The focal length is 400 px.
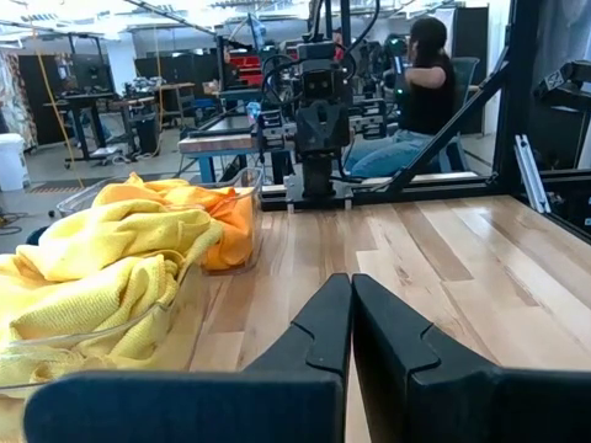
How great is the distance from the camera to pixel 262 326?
41.5 cm

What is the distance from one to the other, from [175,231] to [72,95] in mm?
4338

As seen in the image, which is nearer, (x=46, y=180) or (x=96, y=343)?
(x=96, y=343)

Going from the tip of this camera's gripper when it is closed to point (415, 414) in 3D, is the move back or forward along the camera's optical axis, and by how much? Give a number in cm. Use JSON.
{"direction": "back", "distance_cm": 5.3}

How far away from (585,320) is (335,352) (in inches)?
16.51

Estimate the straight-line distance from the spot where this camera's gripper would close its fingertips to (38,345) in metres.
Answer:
0.242

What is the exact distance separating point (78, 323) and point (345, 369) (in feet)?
0.878

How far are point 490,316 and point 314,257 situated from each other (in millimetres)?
240

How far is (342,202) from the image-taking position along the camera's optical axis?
740 millimetres

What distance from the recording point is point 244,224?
530 millimetres

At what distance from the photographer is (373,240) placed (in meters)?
0.589

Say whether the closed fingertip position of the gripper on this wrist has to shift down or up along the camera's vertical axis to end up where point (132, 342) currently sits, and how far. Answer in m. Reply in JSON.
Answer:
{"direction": "down", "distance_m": 0.063}

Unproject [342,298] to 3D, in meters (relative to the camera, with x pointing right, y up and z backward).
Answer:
(0.010, -0.017, -0.086)

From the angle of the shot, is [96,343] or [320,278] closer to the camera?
[96,343]

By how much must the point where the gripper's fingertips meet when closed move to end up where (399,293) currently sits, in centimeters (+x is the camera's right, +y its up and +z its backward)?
(10.3, -6.2, -33.9)

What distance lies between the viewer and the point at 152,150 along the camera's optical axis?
426.7cm

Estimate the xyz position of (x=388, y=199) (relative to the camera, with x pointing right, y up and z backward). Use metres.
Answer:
(0.175, 0.040, -0.740)

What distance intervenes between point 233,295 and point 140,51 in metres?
4.243

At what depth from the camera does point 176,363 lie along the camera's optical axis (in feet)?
1.136

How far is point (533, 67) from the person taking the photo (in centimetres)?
66.2

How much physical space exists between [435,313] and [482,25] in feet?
12.692

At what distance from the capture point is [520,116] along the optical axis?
682 mm

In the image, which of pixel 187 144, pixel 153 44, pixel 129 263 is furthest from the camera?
pixel 153 44

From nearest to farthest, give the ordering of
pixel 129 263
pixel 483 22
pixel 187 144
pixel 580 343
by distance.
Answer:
1. pixel 129 263
2. pixel 580 343
3. pixel 187 144
4. pixel 483 22

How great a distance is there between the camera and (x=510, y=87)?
0.671 meters

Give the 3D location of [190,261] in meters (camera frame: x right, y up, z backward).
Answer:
(-0.094, -0.036, -0.364)
